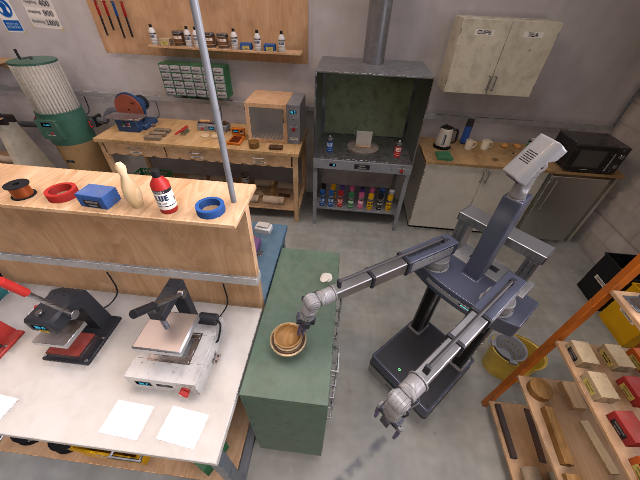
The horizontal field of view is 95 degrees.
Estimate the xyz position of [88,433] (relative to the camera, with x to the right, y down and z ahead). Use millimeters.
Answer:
(-891, 744, 1123)

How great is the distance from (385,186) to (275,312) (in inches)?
110.93

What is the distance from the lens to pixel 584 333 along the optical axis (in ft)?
8.34

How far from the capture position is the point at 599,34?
2.64 meters

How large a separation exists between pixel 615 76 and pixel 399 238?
8.410 feet

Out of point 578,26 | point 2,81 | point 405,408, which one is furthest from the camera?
point 2,81

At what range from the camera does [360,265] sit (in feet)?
10.05

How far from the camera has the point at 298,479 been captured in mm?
1743

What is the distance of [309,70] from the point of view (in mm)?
3078

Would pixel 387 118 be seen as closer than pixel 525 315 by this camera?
No

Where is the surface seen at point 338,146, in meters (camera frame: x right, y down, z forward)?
(0.201, -1.018, 3.179)

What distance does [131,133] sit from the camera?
3.20m

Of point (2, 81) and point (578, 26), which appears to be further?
point (2, 81)

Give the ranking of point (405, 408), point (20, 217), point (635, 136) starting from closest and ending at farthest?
point (405, 408)
point (20, 217)
point (635, 136)

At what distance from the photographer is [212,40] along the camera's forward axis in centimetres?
287.1

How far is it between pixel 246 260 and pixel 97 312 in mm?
776

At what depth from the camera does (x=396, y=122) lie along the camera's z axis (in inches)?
127.47

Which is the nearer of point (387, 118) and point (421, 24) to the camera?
point (421, 24)

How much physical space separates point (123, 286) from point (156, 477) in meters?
1.17

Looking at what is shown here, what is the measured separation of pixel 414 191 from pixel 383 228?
1.818 feet

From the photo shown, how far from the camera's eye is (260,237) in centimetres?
199.4

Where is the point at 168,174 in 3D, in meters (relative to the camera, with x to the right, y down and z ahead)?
(-1.897, -0.820, 3.654)

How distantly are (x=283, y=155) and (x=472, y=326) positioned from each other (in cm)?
241.3
